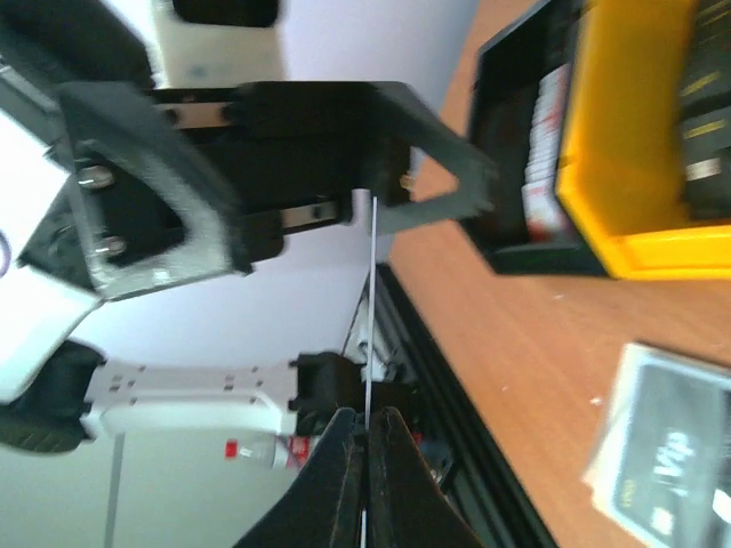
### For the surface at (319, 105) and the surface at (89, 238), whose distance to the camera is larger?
For the surface at (319, 105) versus the surface at (89, 238), the deeper object is the surface at (319, 105).

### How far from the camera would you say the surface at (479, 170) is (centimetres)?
The image puts the surface at (479, 170) at a depth of 14.3 cm.

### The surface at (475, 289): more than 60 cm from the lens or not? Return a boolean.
false

